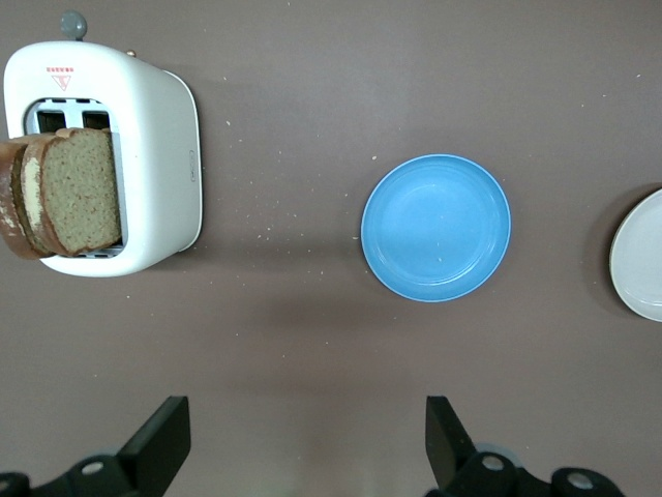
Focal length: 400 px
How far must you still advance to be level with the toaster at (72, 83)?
About 0.214 meters.
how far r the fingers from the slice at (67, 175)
0.302 meters.
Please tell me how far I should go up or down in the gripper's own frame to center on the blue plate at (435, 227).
You'd move 0.063 meters up.
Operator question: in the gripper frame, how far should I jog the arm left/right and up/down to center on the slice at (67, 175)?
To line the gripper up with the slice at (67, 175) in its own frame, it should move 0.215 meters to the left and 0.112 meters up.
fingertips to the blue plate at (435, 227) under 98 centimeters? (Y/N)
Y.
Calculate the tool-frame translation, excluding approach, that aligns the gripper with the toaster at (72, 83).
Move the gripper 0.227 meters to the left and 0.198 meters up.
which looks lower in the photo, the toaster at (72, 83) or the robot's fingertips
In the photo, the robot's fingertips appear lower than the toaster at (72, 83).
